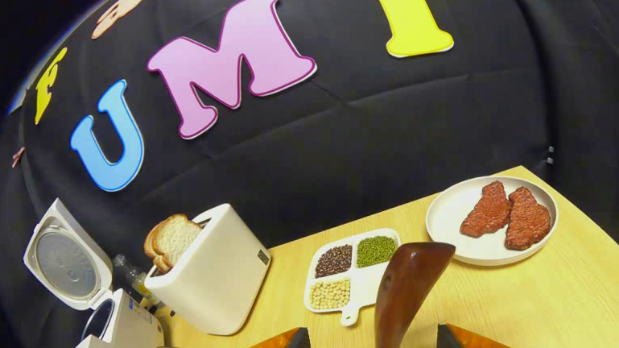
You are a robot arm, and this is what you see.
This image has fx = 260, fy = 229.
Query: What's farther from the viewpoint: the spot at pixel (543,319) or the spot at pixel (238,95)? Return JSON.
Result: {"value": "spot at pixel (238,95)"}
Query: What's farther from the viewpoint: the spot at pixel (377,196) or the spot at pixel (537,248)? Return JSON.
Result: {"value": "spot at pixel (377,196)"}
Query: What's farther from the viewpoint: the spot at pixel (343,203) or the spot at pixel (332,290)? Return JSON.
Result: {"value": "spot at pixel (343,203)"}
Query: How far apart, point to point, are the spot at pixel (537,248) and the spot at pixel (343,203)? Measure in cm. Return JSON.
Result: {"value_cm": 48.1}
